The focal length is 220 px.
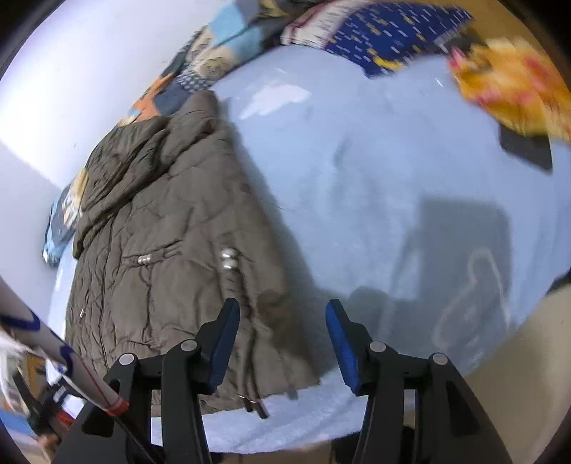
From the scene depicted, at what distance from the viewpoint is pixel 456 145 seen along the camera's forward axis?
144 mm

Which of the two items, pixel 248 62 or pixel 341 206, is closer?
pixel 341 206

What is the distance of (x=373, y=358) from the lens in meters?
0.07

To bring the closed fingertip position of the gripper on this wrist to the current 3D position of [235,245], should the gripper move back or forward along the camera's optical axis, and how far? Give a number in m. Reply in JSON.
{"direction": "forward", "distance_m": 0.037}

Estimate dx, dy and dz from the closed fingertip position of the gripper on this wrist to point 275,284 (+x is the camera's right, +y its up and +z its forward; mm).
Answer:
(-6, 11, 17)

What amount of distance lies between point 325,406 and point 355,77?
418mm

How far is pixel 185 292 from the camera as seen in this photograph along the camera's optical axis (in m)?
0.17

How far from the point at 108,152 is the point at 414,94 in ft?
1.94

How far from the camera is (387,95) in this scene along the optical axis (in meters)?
0.21

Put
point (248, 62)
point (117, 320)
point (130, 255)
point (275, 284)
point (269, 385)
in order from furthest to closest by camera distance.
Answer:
1. point (248, 62)
2. point (130, 255)
3. point (117, 320)
4. point (275, 284)
5. point (269, 385)

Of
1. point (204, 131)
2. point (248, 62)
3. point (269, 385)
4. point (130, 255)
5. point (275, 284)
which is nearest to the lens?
point (269, 385)

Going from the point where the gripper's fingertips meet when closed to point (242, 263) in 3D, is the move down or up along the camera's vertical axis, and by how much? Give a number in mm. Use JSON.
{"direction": "up", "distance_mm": 24}

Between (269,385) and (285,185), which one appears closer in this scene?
(269,385)

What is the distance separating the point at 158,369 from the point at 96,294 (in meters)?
0.32

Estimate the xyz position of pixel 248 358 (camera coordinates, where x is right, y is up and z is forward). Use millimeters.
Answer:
(-22, -72, 127)

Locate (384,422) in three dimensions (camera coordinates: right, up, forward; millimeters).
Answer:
(28, -48, 41)

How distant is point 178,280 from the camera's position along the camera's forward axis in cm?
17.5

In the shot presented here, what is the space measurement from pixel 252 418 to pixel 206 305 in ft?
0.35

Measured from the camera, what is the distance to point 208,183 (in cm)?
20.9

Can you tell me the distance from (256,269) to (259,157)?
0.15 metres

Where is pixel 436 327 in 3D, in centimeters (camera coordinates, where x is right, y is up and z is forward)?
(10.2, -5.3, 11.2)

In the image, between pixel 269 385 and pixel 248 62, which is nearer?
pixel 269 385

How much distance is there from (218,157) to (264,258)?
139mm

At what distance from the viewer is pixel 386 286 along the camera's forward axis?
13.8 centimetres

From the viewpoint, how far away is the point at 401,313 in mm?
127

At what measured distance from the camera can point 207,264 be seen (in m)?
0.17

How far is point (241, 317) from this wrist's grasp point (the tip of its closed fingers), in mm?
32
